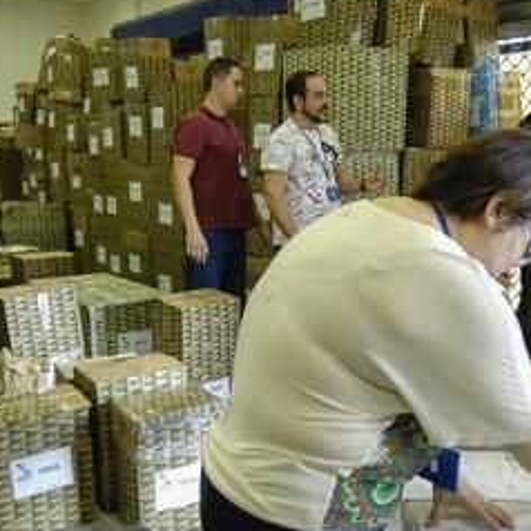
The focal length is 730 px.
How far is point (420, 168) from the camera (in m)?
3.816
